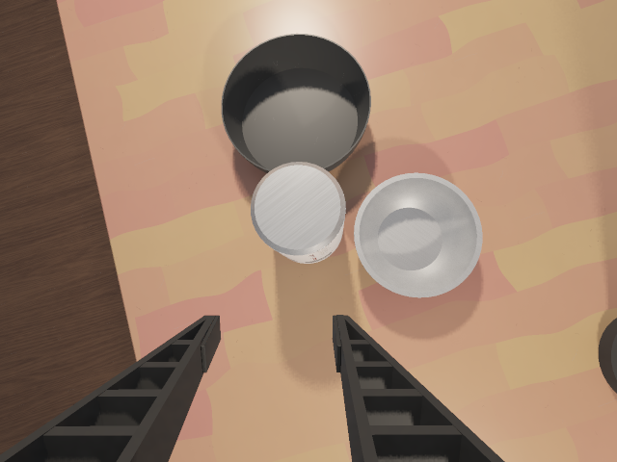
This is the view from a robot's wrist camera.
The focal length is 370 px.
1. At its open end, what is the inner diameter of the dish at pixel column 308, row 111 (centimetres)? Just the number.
14.5
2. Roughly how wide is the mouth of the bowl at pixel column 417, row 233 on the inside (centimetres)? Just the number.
10.7
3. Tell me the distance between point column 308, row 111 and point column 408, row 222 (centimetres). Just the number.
16.2
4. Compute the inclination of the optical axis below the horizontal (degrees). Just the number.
81
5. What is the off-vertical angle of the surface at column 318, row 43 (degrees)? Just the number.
4
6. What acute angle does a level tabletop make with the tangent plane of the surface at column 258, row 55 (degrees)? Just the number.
84
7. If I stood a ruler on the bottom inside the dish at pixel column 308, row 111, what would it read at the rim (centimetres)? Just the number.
4.4
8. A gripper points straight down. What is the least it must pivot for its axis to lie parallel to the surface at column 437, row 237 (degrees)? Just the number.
89
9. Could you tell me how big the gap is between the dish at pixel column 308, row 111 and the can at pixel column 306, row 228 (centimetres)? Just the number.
0.8
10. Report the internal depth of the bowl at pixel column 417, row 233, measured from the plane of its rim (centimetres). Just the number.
3.6
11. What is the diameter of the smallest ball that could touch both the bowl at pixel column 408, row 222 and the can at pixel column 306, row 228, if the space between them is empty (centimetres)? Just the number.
1.0
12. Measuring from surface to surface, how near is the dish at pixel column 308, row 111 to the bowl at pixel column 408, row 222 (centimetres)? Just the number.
4.1
